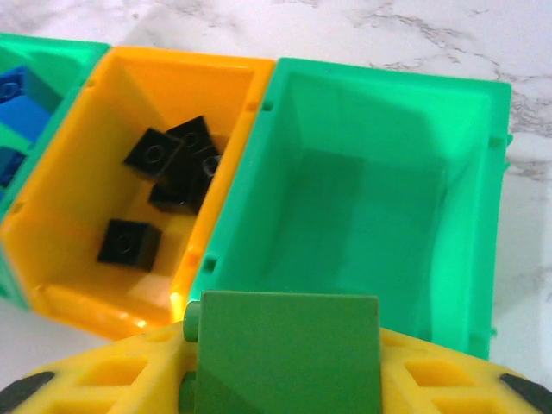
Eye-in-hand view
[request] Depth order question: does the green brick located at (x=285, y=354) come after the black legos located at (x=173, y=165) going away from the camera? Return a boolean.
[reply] False
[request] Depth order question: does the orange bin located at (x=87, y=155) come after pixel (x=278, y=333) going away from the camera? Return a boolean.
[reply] True
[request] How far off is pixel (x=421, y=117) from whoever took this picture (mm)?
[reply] 188 mm.
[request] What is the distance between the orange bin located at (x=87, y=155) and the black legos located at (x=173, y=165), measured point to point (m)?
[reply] 0.056 m.
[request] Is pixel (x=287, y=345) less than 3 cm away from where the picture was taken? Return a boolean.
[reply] False
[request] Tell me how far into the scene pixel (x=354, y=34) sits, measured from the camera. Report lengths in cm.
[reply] 29.4 cm.
